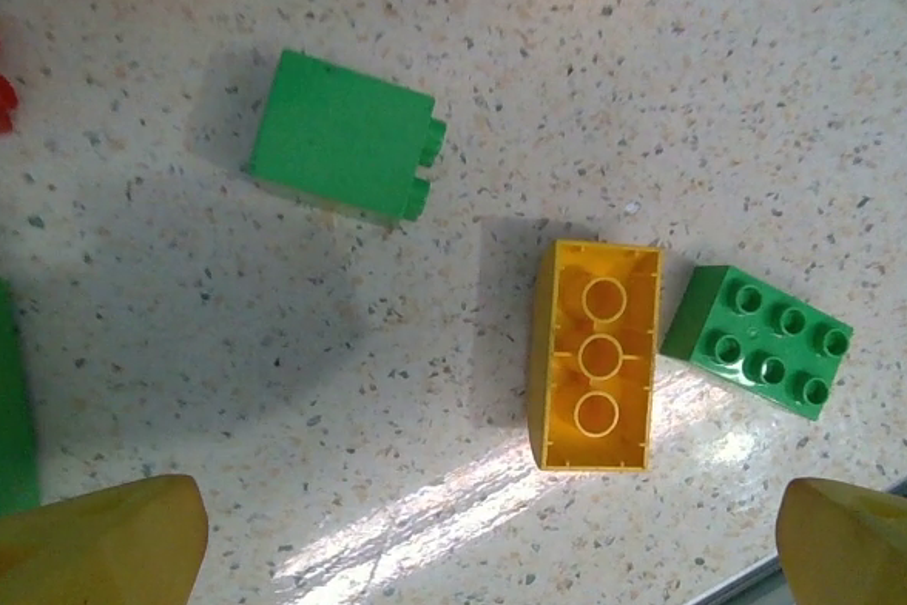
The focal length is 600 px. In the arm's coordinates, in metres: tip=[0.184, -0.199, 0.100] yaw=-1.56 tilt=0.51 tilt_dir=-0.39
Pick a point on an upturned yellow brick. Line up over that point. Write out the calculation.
Upturned yellow brick: at (597, 358)
Spot straight below the gripper: (425, 402)
Gap right in the image ≈ 0.048 m
Gap up in the image ≈ 0.014 m
Image right, in the arm's axes = (cos(yaw), sin(yaw)) = (cos(-1.56), sin(-1.56)) = (0.011, -1.000)
Image up, in the arm's axes = (-sin(yaw), cos(yaw)) = (1.000, 0.011)
Move = gap right × image right + gap up × image up = 0.048 × (0.011, -1.000) + 0.014 × (1.000, 0.011) = (0.015, -0.048) m
Goal = tip + move = (0.184, -0.199) + (0.015, -0.048) = (0.199, -0.247) m
Length of the move = √(0.015² + (-0.048)²) = 0.050 m
Lined up before the move (within 0.02 m)? 0.050 ≥ 0.02, so no
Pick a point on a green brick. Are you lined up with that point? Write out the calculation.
Green brick: at (759, 340)
Spot straight below the gripper: (425, 402)
Gap right in the image ≈ 0.098 m
Gap up in the image ≈ 0.019 m
Image right, in the arm's axes = (cos(yaw), sin(yaw)) = (cos(-1.56), sin(-1.56)) = (0.011, -1.000)
Image up, in the arm's axes = (-sin(yaw), cos(yaw)) = (1.000, 0.011)
Move = gap right × image right + gap up × image up = 0.098 × (0.011, -1.000) + 0.019 × (1.000, 0.011) = (0.020, -0.098) m
Goal = tip + move = (0.184, -0.199) + (0.020, -0.098) = (0.204, -0.297) m
Length of the move = √(0.020² + (-0.098)²) = 0.100 m
Lined up (within 0.02 m)? 0.100 ≥ 0.02, so no
